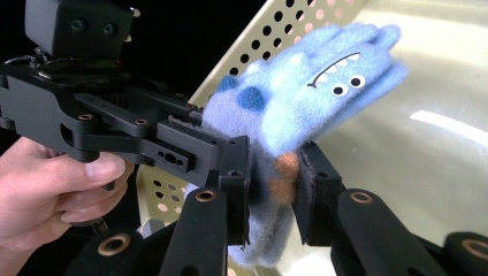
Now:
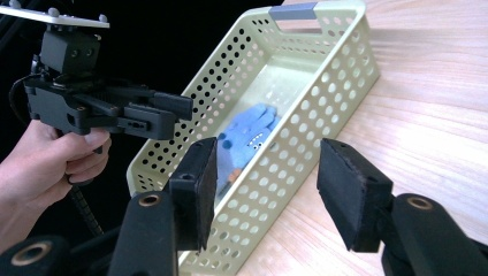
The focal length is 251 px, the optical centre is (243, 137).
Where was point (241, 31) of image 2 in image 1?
out of view
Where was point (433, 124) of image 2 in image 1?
out of view
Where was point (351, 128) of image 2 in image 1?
out of view
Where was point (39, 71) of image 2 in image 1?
moved
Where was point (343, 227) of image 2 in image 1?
on the gripper
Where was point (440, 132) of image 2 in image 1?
out of view
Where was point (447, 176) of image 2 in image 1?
out of view
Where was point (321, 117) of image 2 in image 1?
out of view
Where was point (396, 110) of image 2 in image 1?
out of view
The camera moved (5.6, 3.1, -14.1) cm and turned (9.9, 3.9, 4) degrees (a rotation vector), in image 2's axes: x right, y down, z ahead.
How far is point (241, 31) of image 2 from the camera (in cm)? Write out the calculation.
Match in image 1: out of view, so can't triangulate
Depth by eye ~ 37.9 cm
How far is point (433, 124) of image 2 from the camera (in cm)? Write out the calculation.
Match in image 1: out of view, so can't triangulate
Depth by eye ~ 20.8 cm
